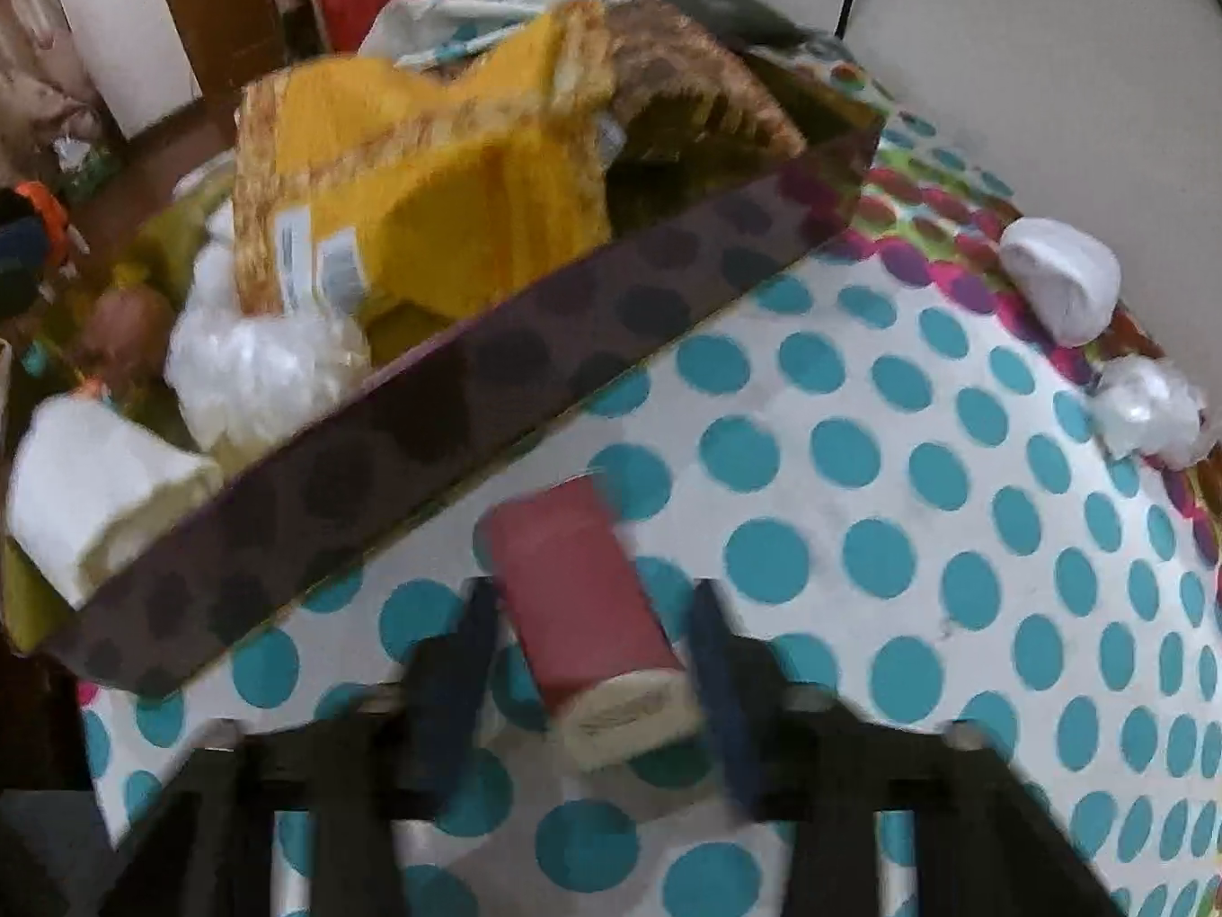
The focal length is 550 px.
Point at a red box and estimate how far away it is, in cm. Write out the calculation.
Location: (585, 598)
Opposite edges: (522, 651), (647, 597)
Apparent span = sqrt((647 - 522)^2 + (651 - 597)^2) = 136 px
Physical span ≈ 2.7 cm
Depth = focal length * physical span / apparent span = 550 * 2.7 / 136 = 10.9 cm
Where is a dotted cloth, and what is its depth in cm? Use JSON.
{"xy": [908, 544], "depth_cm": 14.2}
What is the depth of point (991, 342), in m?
0.179
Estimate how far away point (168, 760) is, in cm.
11.1
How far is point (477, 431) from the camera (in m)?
0.141
